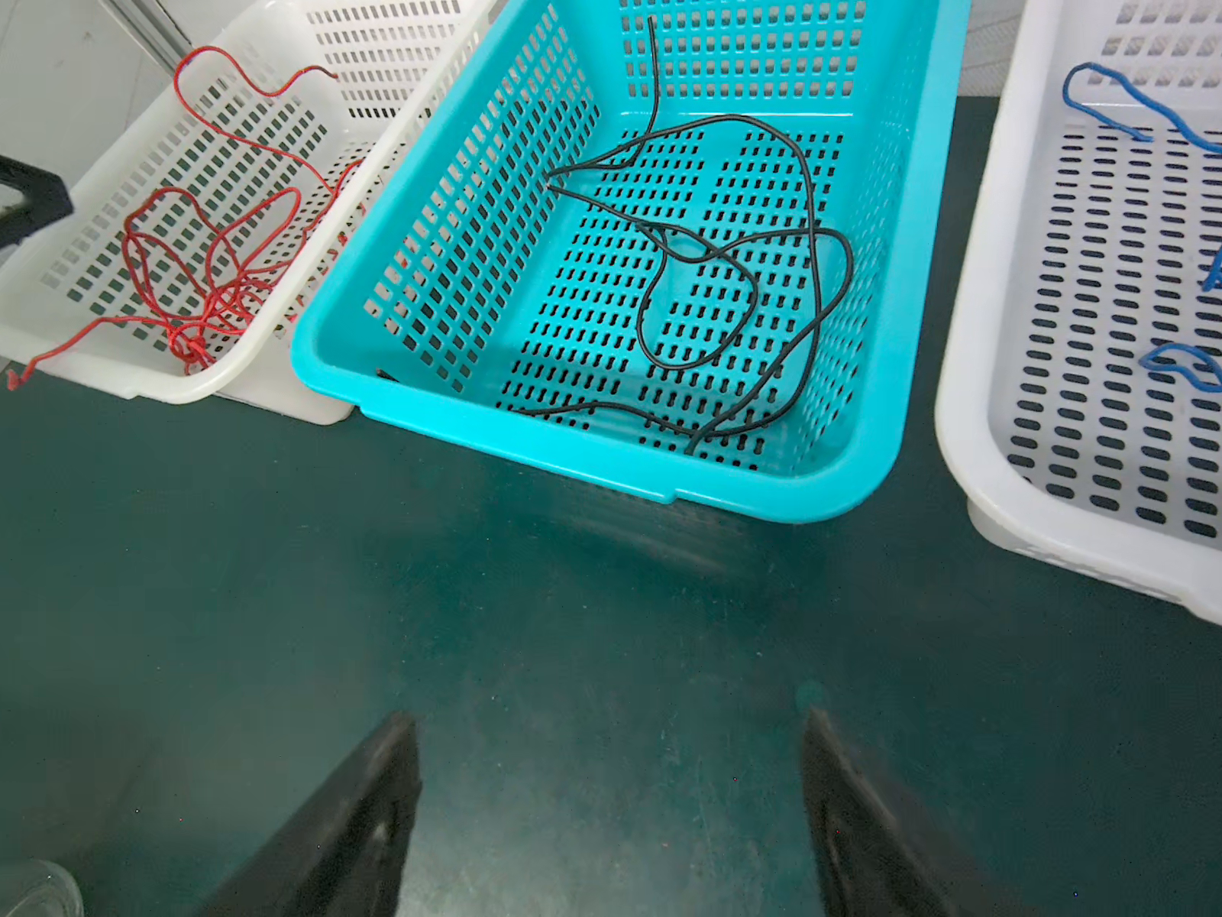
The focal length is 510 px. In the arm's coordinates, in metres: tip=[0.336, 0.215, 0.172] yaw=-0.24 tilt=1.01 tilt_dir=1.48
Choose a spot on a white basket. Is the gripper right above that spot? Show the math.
White basket: at (1120, 475)
Spot straight below the gripper: (687, 749)
Error right in the image ≈ 0.199 m
Error up in the image ≈ 0.095 m
Image right, in the arm's axes = (cos(yaw), sin(yaw)) = (cos(-0.24), sin(-0.24)) = (0.971, -0.238)
Image up, in the arm's axes = (-sin(yaw), cos(yaw)) = (0.238, 0.971)
Move = error right × image right + error up × image up = 0.199 × (0.971, -0.238) + 0.095 × (0.238, 0.971) = (0.216, 0.045) m
New position = tip + move = (0.336, 0.215) + (0.216, 0.045) = (0.552, 0.260) m
Length of the move = √(0.216² + 0.045²) = 0.221 m
Lined up (within 0.02 m)? 0.221 ≥ 0.02, so no
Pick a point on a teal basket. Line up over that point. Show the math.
Teal basket: at (469, 316)
Spot straight below the gripper: (687, 749)
Error right in the image ≈ -0.113 m
Error up in the image ≈ 0.222 m
Image right, in the arm's axes = (cos(yaw), sin(yaw)) = (cos(-0.24), sin(-0.24)) = (0.971, -0.238)
Image up, in the arm's axes = (-sin(yaw), cos(yaw)) = (0.238, 0.971)
Move = error right × image right + error up × image up = -0.113 × (0.971, -0.238) + 0.222 × (0.238, 0.971) = (-0.057, 0.242) m
New position = tip + move = (0.336, 0.215) + (-0.057, 0.242) = (0.279, 0.457) m
Length of the move = √((-0.057)² + 0.242²) = 0.249 m
Lined up before moving (within 0.02 m)? 0.249 ≥ 0.02, so no
